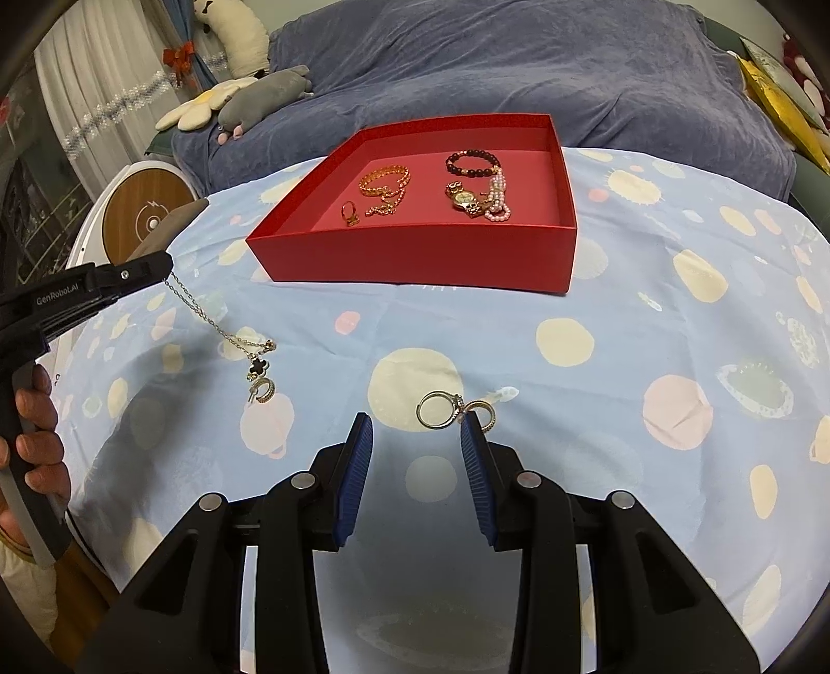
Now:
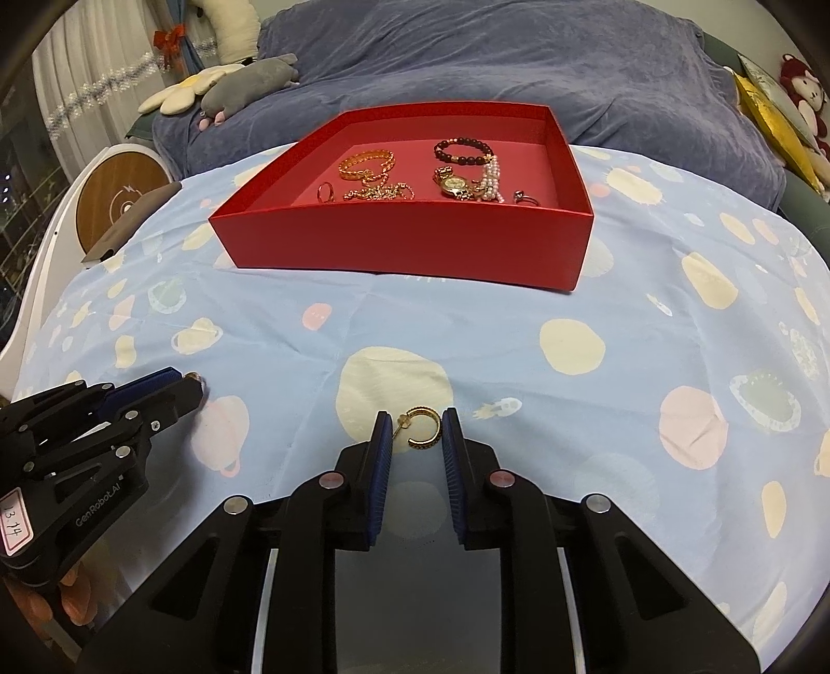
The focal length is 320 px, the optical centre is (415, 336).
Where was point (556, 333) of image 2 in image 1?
[551, 331]
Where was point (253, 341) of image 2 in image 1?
[294, 346]
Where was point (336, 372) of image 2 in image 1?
[366, 369]
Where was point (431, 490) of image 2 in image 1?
[445, 462]
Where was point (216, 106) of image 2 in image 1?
[233, 120]
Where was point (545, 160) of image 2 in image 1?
[549, 168]
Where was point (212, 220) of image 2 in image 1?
[249, 241]
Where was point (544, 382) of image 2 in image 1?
[540, 373]
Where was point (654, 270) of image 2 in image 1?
[647, 269]
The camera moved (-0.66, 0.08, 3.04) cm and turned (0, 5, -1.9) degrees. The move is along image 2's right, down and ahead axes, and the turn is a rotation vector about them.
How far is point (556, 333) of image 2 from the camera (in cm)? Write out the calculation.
Match in image 1: (551, 331)
Lens distortion: too large to triangulate
Depth by eye ≈ 14.9 cm
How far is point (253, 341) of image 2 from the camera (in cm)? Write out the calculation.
Match in image 1: (294, 346)
Lens distortion: too large to triangulate
Depth by eye ≈ 16.8 cm
